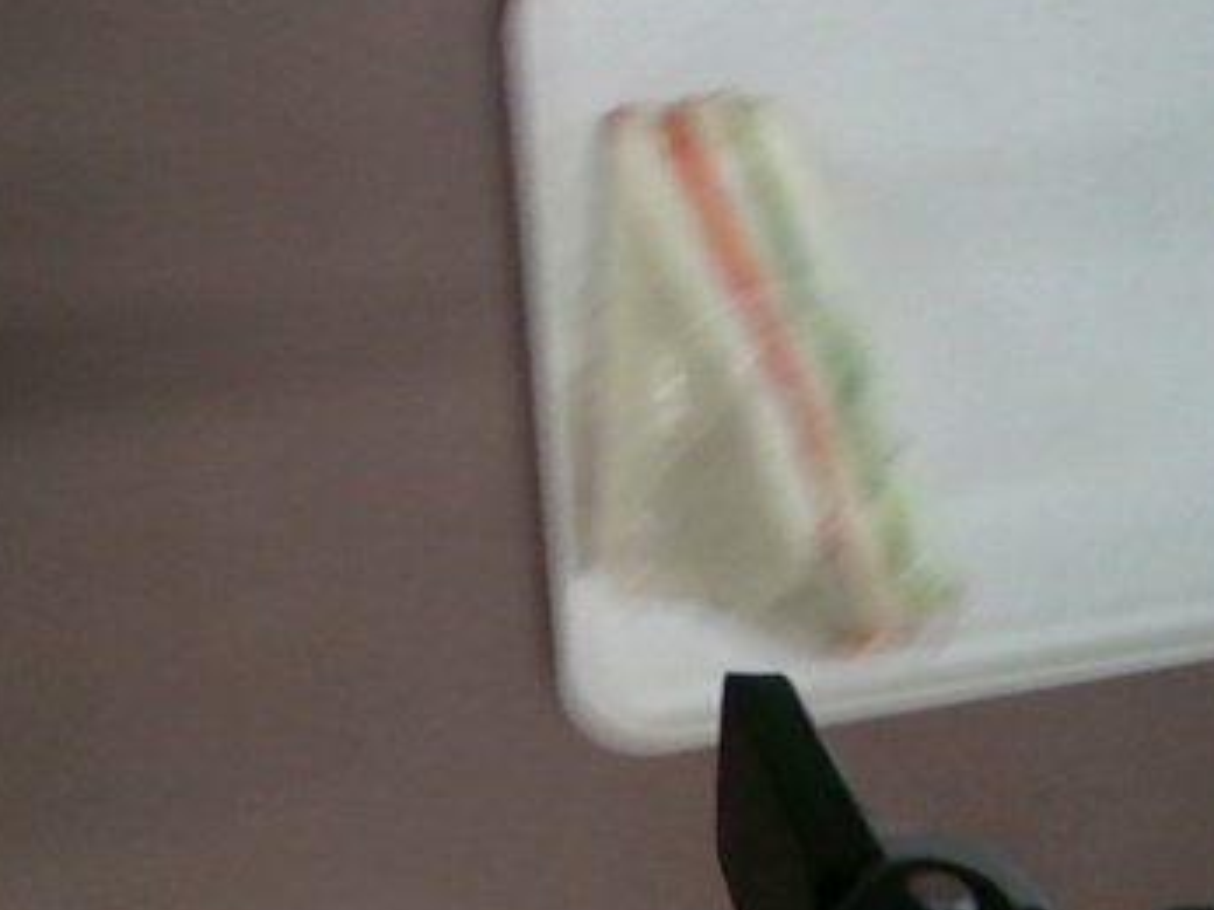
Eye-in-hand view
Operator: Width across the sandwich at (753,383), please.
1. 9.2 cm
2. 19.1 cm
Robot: 1
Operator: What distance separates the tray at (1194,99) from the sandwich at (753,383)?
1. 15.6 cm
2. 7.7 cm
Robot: 1
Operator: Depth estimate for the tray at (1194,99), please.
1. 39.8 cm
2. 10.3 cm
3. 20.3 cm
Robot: 1
